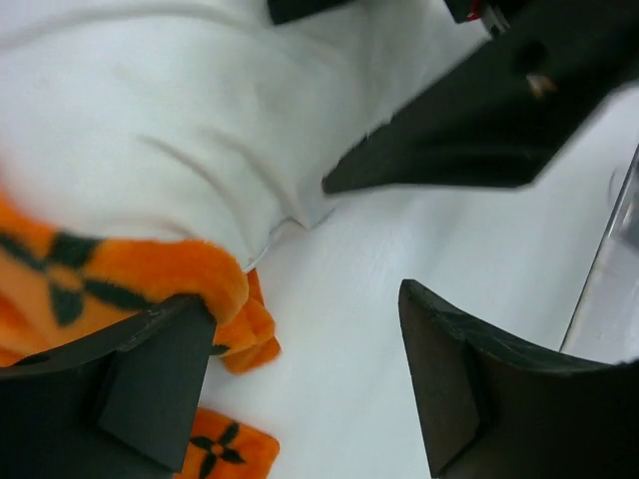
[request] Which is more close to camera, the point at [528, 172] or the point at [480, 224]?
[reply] point at [528, 172]
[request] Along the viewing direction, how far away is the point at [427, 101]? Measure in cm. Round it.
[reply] 12
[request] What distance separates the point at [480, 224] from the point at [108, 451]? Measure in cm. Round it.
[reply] 42
